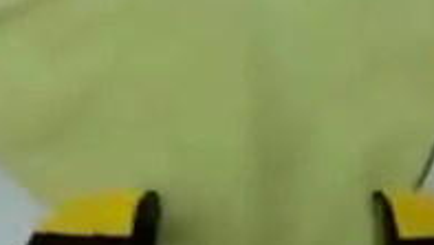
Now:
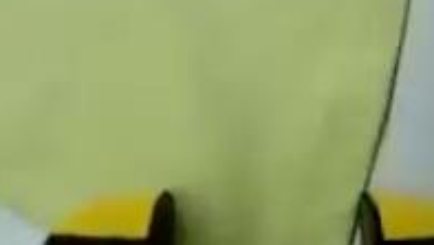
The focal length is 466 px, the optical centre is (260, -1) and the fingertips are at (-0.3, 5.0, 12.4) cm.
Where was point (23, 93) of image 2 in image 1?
[71, 81]
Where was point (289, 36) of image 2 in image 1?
[348, 68]
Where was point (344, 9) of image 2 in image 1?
[406, 52]
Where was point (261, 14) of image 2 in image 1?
[323, 43]
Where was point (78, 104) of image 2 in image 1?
[124, 101]
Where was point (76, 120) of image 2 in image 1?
[119, 115]
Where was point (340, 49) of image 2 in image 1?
[396, 87]
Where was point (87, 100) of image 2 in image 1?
[134, 98]
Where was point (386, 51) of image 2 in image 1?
out of view
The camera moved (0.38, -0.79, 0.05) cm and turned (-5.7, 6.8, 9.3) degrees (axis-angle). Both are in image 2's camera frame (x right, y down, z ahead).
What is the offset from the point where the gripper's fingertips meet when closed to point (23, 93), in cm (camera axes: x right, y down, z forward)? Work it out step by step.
Match in image 1: (71, 81)
Lens distortion: too large to triangulate
Estimated depth: about 14.7 cm
Right of the camera: about -8.4 cm
Down from the camera: about 3.3 cm
From the fingertips = (right, down, depth) - fingertips = (-8.4, 3.3, 14.7) - (-0.3, 5.0, 12.4) = (-8.1, -1.7, 2.3) cm
Would the fingertips close on that exact spot? no
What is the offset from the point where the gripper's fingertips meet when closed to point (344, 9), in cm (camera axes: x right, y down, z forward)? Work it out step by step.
Match in image 1: (406, 52)
Lens distortion: small
With the camera's turn undone = (406, 52) rotated by (5.7, -6.8, -9.3) degrees = (350, -14)
Disparity in y = -14 - 9 = -23 px
Pixels from centre = -14 - (-1) = -13 px
Depth = (focal length * move down - pixels from centre * move ahead) / disparity = (466 * (-0.79) - (-13) * 0.05) / (-23) = (-368.14 - (-0.65)) / (-23) = -367.49 / (-23) = 16.0 cm
Right of the camera = (x - centre x) * depth / focal length = (344 - 260) * 16.0 / 466 = 2.9 cm
Down from the camera = (y - centre y) * depth / focal length = (9 - (-1)) * 16.0 / 466 = 0.3 cm
From the fingertips = (right, down, depth) - fingertips = (2.9, 0.3, 16.0) - (-0.3, 5.0, 12.4) = (3.2, -4.7, 3.6) cm
Would the fingertips close on that exact spot? no
